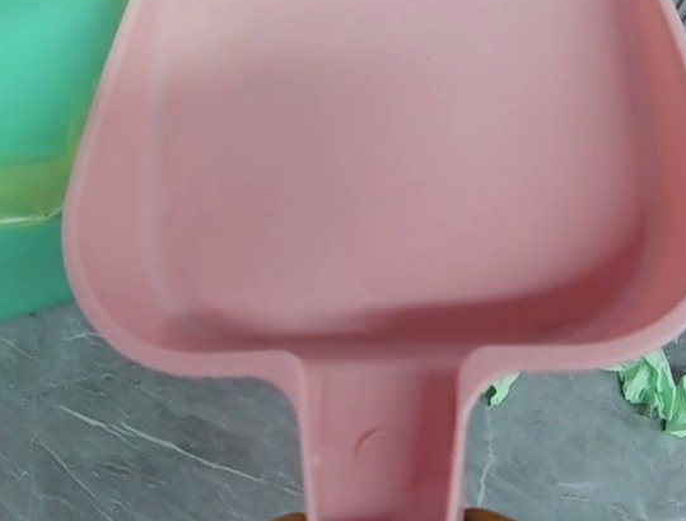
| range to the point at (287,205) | 0.123 m. |
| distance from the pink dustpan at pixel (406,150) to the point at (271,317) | 0.048 m. |
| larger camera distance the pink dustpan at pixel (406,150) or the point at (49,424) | The point at (49,424). |
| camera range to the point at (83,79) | 0.173 m. |
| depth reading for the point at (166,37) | 0.135 m. |
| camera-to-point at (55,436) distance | 0.251 m. |
